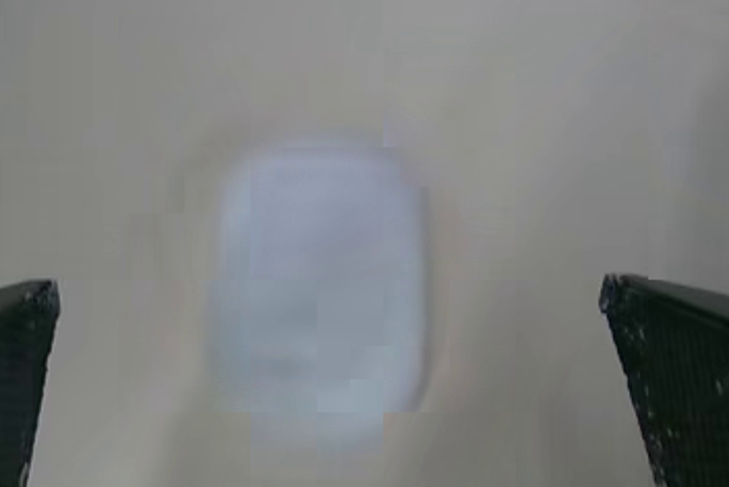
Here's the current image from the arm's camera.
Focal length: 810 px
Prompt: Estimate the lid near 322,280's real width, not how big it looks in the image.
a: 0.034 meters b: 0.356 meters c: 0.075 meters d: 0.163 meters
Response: a

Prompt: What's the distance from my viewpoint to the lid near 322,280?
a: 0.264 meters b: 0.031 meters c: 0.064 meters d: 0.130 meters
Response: d

